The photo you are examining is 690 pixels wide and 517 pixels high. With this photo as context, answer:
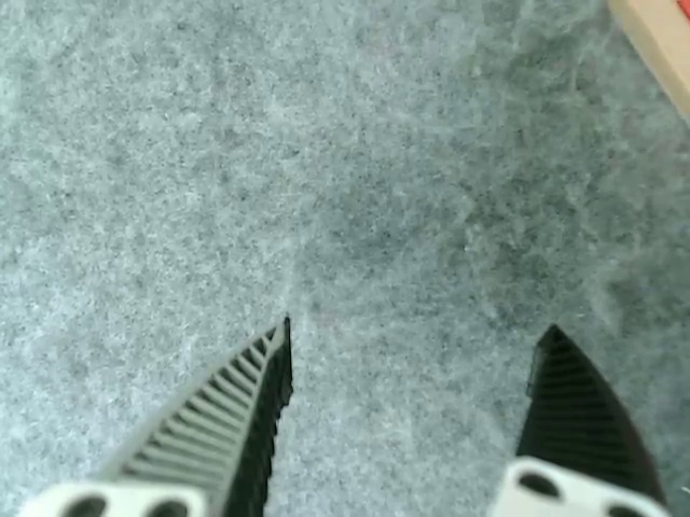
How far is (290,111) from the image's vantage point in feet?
0.508

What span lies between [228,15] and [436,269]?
104 millimetres

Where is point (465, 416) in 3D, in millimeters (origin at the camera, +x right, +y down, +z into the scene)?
(38, 49, 153)

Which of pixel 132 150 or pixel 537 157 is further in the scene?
pixel 132 150

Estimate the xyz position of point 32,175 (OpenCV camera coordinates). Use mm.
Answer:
(-109, -30, 172)

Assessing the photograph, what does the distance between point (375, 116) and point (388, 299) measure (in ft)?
0.188

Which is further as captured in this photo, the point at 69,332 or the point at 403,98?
the point at 69,332

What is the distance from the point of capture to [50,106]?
0.552 feet

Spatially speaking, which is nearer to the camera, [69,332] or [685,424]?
[685,424]

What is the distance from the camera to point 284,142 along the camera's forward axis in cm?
15.6

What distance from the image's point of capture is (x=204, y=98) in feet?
0.521

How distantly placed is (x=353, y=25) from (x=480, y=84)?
4.3cm

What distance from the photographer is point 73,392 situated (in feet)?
0.579

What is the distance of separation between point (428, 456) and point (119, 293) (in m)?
0.118

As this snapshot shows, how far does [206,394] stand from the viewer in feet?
0.320

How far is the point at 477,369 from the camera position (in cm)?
15.1

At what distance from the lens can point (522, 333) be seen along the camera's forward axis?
0.148m

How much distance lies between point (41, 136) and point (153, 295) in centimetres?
6.8

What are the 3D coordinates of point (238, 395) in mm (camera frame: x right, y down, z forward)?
(-21, 27, 97)

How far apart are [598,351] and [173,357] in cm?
13.7

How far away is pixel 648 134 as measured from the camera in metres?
0.138
